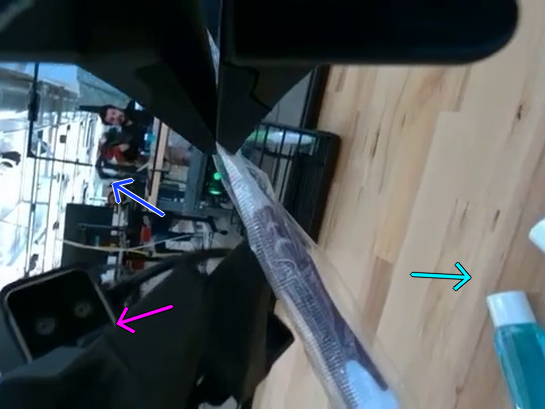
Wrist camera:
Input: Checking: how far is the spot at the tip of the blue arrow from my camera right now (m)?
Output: Roughly 3.57 metres.
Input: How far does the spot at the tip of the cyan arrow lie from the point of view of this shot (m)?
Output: Roughly 0.29 metres.
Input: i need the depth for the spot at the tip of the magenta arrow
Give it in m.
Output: Roughly 0.11 metres.
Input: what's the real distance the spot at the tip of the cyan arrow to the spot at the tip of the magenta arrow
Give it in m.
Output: Roughly 0.27 metres.
